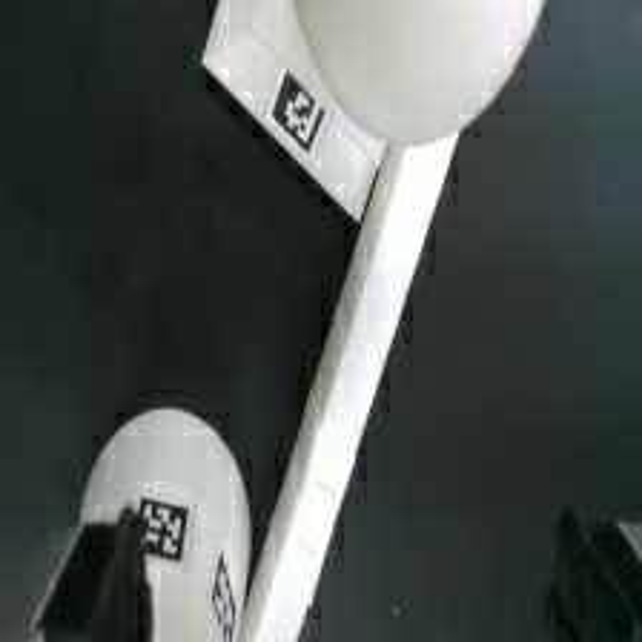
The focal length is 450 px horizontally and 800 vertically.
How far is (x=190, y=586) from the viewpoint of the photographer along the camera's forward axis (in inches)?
7.08

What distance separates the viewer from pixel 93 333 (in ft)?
0.73

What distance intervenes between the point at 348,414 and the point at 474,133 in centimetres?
10.9

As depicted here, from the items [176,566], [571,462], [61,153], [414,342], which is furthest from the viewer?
[571,462]

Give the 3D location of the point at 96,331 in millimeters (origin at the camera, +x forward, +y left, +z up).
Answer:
(223, 113, -4)

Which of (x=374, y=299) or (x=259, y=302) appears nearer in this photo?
(x=374, y=299)

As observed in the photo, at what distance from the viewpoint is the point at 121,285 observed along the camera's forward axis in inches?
8.75

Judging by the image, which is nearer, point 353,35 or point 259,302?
point 353,35

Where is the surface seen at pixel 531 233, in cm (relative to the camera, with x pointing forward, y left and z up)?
(25.5, -11.6, 2.6)

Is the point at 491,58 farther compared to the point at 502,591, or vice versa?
the point at 502,591

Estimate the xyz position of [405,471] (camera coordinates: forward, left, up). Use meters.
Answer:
(0.263, -0.046, -0.051)

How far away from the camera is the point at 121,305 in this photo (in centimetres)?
22.3

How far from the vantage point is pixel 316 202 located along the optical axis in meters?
0.23

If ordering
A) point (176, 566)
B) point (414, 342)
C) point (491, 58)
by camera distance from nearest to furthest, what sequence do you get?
point (491, 58) < point (176, 566) < point (414, 342)

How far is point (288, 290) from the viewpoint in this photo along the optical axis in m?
0.24

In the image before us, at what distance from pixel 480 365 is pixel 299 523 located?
4.59 inches

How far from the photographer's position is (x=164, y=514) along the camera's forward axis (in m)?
0.19

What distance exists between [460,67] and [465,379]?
0.590 ft

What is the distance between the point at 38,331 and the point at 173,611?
0.11 m

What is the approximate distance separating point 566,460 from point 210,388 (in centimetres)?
21.4

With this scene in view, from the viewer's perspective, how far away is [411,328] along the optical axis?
25.1 centimetres

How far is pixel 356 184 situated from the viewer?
0.740ft

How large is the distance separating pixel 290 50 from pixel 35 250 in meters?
0.13
